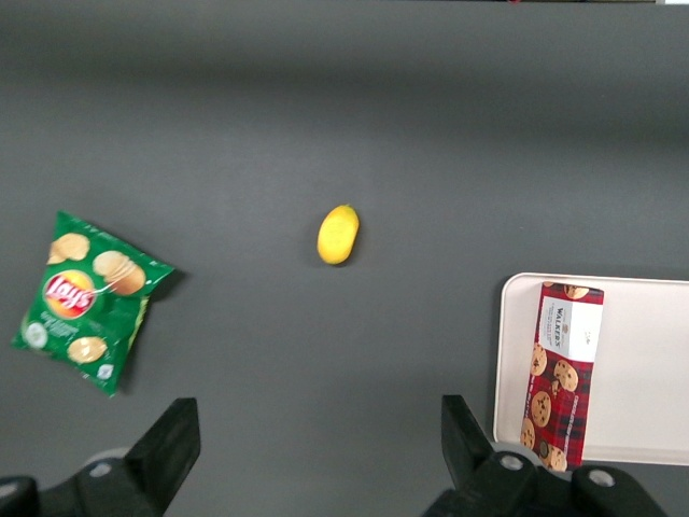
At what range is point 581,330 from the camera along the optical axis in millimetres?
520

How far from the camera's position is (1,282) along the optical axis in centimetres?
60.5

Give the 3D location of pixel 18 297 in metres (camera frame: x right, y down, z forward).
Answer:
(-0.479, 0.049, 0.605)

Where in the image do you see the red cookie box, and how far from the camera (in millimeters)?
(562, 372), 531 millimeters

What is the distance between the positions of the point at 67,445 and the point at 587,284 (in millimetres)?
794

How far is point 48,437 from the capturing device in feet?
1.993

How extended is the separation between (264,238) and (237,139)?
0.149 m

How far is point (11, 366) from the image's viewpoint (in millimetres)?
607

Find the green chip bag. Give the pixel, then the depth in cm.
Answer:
(86, 297), 54.7 cm

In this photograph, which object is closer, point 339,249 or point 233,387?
point 339,249

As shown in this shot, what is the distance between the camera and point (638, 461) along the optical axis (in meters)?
0.605

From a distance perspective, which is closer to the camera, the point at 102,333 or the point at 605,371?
the point at 102,333

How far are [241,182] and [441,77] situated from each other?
328 millimetres

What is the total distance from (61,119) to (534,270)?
72.2cm

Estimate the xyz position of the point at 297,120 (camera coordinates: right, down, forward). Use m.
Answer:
(-0.072, -0.208, 0.603)

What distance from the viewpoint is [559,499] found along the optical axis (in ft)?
0.318

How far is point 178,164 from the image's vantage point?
0.603 meters

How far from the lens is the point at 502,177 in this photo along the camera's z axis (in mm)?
603
